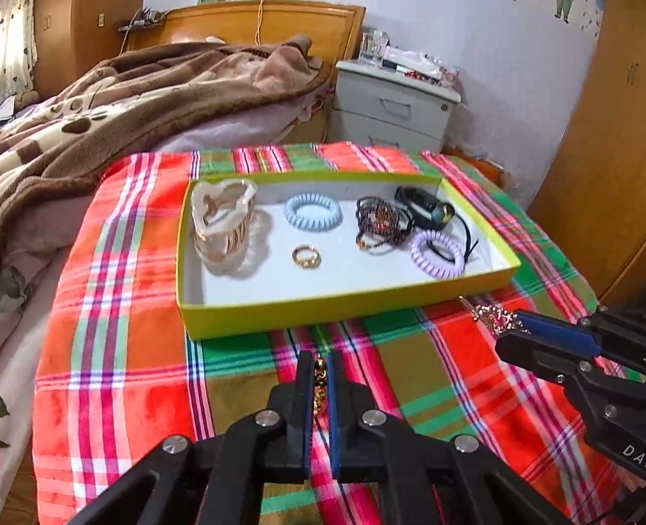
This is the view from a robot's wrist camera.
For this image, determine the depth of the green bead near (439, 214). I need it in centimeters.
27.6 cm

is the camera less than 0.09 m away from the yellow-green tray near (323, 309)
no

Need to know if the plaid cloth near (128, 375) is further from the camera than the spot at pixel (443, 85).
no

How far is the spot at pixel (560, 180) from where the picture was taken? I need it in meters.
0.996 m

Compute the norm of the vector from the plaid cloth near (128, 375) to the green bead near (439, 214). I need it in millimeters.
290 mm

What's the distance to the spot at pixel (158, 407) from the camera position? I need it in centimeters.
13.4 cm

